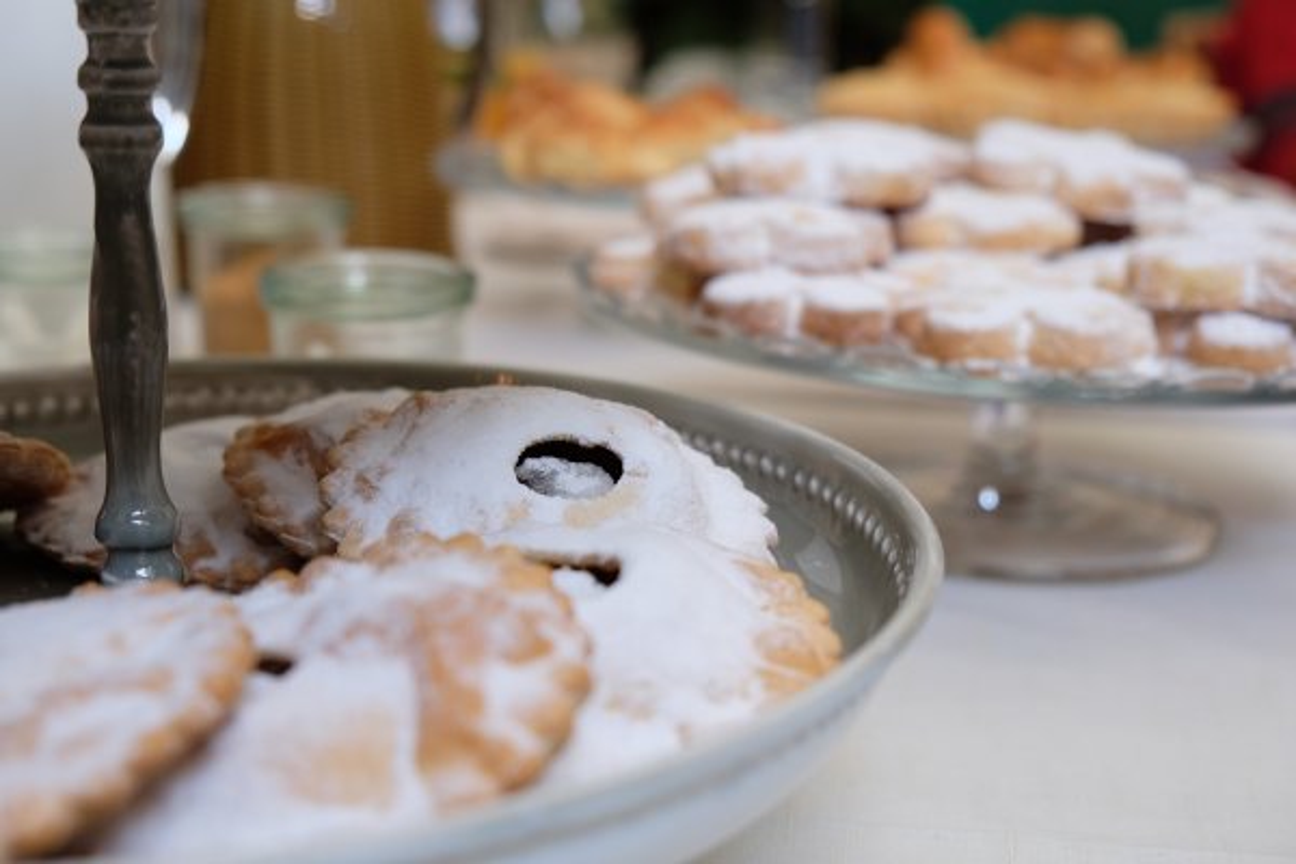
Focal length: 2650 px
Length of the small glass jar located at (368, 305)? 80 mm
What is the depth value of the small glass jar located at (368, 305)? 1022 mm
